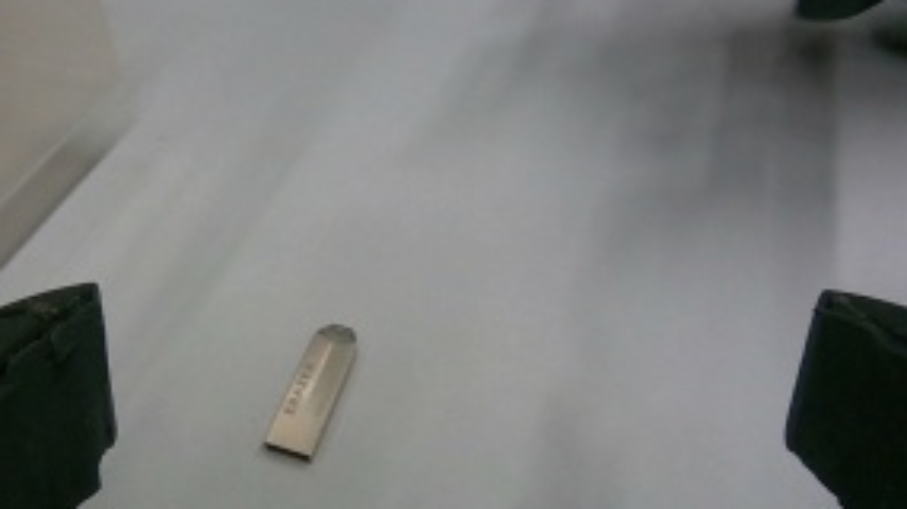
Edge to edge, how wide is the small flat silver metal stick located at (310,389)?

Roughly 1.3cm.

What distance separates the small flat silver metal stick located at (310,389) from the camera?

Roughly 17.5cm.

